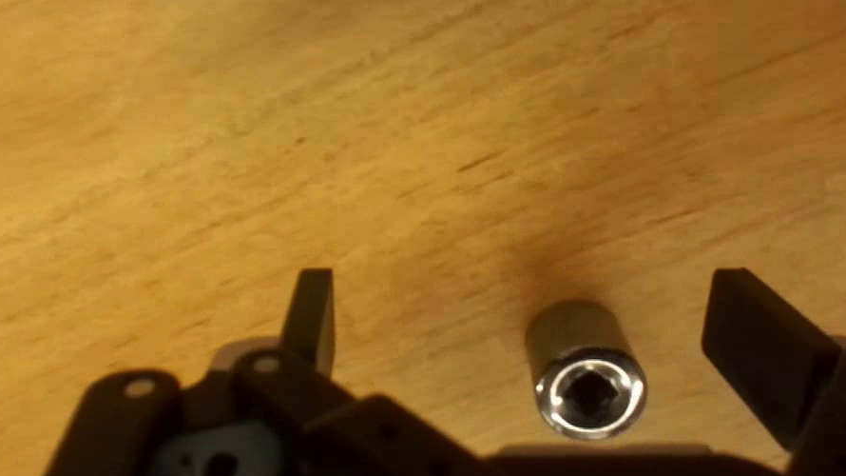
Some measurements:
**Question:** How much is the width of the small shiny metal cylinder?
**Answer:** 0.026 metres

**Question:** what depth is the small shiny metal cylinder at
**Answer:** 0.174 metres

